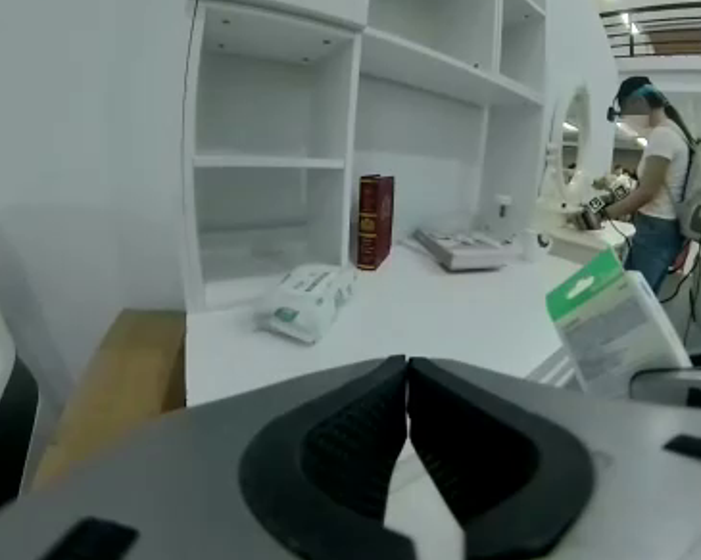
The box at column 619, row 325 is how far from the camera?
0.135 m

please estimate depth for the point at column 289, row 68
0.587 m

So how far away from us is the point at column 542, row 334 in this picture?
0.431 m

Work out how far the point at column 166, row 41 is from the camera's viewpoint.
0.463 m

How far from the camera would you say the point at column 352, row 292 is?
0.602 m

